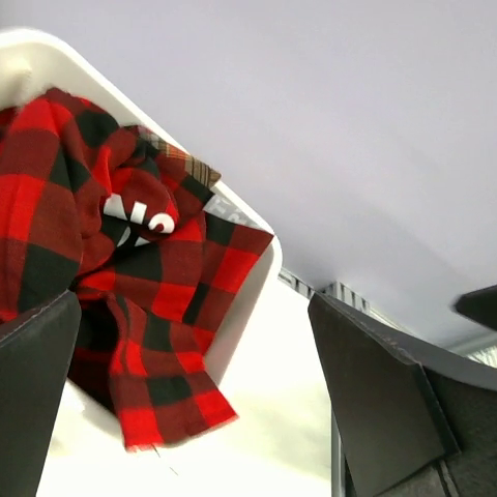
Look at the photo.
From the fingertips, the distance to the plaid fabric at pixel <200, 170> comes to 28cm.
